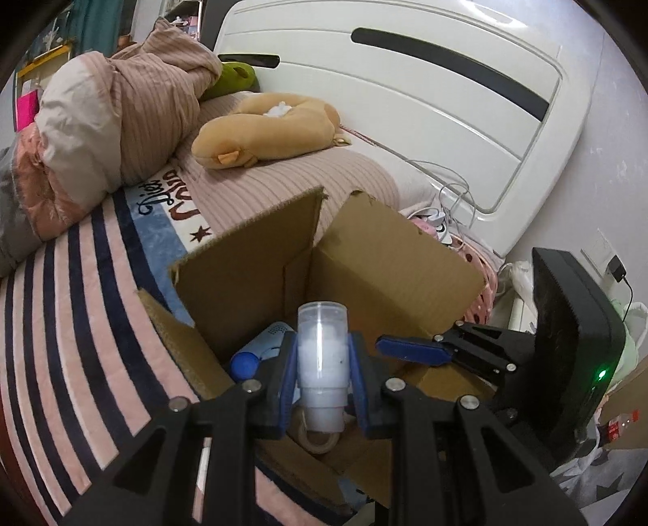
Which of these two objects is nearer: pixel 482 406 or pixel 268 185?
pixel 482 406

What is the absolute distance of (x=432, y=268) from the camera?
19.3cm

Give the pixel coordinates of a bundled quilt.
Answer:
(134, 109)

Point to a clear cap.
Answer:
(322, 347)

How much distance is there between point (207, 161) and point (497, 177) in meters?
0.57

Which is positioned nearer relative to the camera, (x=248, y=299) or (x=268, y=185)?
(x=248, y=299)

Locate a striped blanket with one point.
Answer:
[81,323]

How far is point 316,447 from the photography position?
204 mm

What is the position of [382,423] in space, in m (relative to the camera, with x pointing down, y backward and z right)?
(0.046, -0.065, 0.018)

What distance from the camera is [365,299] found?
0.23m

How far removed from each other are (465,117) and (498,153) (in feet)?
0.35

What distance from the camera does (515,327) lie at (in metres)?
0.39

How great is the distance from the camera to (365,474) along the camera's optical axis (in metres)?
0.12

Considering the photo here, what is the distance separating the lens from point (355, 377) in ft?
0.30

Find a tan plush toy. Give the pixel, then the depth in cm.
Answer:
(263, 134), 36.2 cm

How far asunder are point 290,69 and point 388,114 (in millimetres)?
402

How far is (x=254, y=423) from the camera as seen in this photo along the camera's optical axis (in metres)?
0.07

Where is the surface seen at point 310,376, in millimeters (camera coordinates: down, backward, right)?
(45, -102, -6)

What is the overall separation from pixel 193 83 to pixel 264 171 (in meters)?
0.31

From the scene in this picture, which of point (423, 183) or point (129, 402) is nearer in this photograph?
point (129, 402)

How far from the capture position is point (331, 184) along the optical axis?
1.156ft
